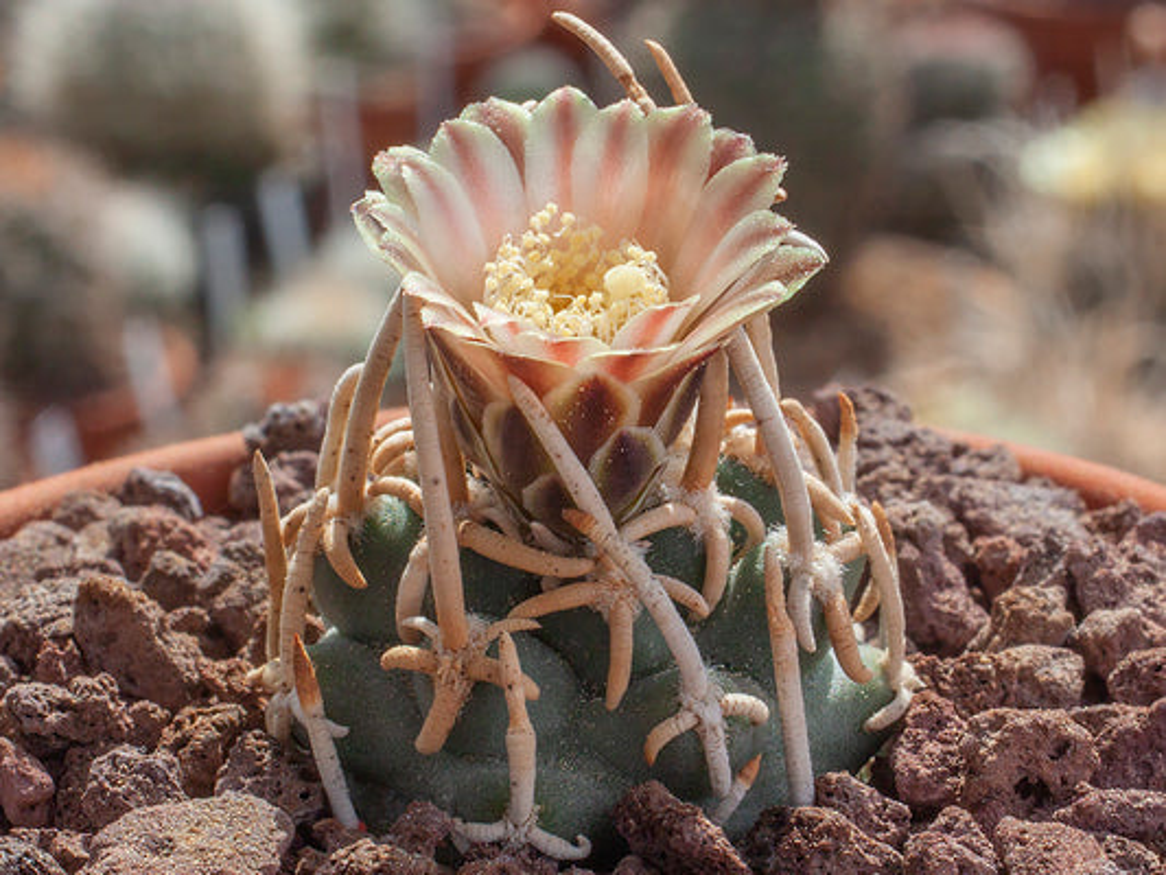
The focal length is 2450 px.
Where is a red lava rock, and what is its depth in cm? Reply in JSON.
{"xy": [1007, 679], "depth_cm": 19.0}
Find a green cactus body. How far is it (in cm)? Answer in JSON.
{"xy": [569, 687], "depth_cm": 17.5}
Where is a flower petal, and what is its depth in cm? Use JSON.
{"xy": [674, 176], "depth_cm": 17.3}
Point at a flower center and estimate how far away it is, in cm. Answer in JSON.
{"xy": [572, 278], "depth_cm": 17.3}
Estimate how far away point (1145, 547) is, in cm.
21.3
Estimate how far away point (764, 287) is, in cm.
15.9
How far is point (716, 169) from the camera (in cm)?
17.2
